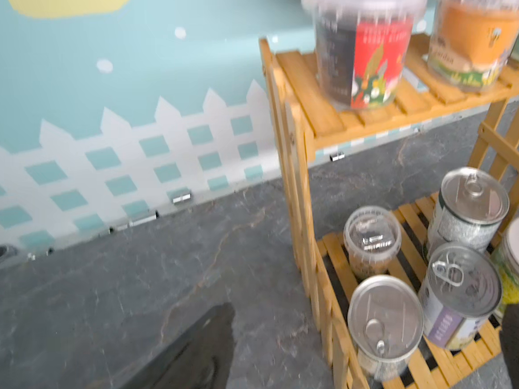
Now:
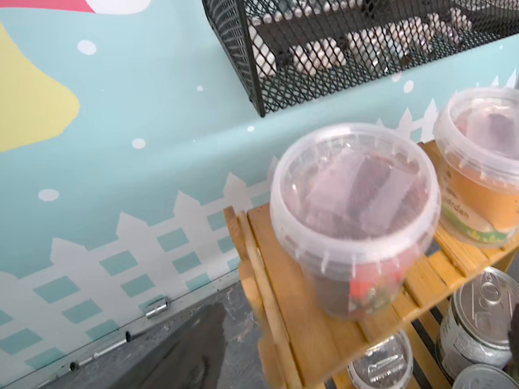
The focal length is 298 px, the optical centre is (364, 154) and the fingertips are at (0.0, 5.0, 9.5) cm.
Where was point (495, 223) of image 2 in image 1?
[473, 59]
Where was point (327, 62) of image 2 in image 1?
out of view
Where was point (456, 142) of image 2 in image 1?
out of view
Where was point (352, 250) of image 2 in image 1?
out of view
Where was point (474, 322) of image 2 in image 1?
[456, 205]
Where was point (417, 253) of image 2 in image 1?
[404, 28]
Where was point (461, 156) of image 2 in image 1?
out of view
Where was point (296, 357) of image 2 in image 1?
[311, 122]
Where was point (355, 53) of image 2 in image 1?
out of view
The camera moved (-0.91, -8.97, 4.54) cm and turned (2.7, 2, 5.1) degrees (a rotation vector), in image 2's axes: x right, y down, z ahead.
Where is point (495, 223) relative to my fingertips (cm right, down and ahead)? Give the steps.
Match in image 1: (473, 59)
Lens distortion: small
Corrected for the turn = (473, 59) rotated by (-2.7, -2, -5.1) degrees = (452, 67)
Shift in y = 67 - 223 = -156 px
Pixels from centre = 67 - 154 = -87 px
Depth = (focal length · move down - pixels from centre · move ahead) / shift = (298 · (-8.97) - (-87) · 4.54) / (-156) = (-2673.06 - (-394.98)) / (-156) = -2278.08 / (-156) = 14.6 cm
Right of the camera ≈ 6.4 cm
Down from the camera ≈ 3.1 cm
Offset = (right, down, depth) - fingertips = (6.4, 3.1, 14.6) - (0.0, 5.0, 9.5) = (6.4, -1.9, 5.1) cm
Would closing now pinch that exact spot? no
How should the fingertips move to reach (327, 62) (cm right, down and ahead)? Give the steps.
Match in image 1: out of view, so can't triangulate
Estimated depth ≈ 20.9 cm
Right of the camera ≈ -2.6 cm
Down from the camera ≈ -6.0 cm
Offset = (right, down, depth) - fingertips = (-2.6, -6.0, 20.9) - (0.0, 5.0, 9.5) = (-2.6, -11.0, 11.4) cm
Would closing now pinch that exact spot? no
